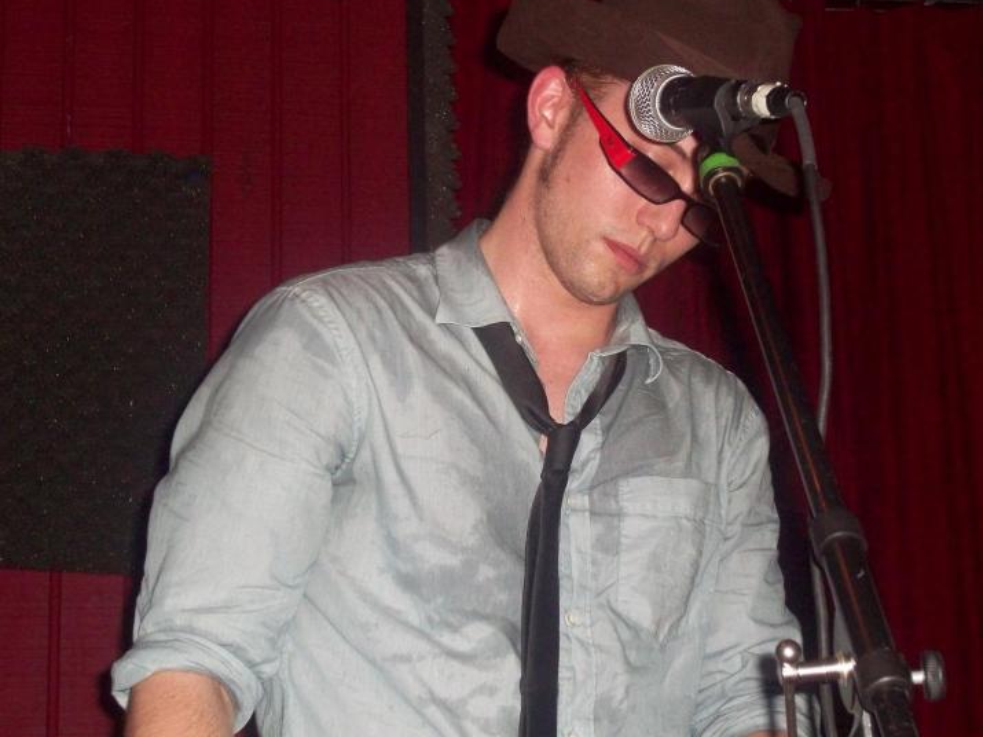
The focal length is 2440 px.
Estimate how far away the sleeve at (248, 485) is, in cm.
185.0
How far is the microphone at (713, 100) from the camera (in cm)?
152.5
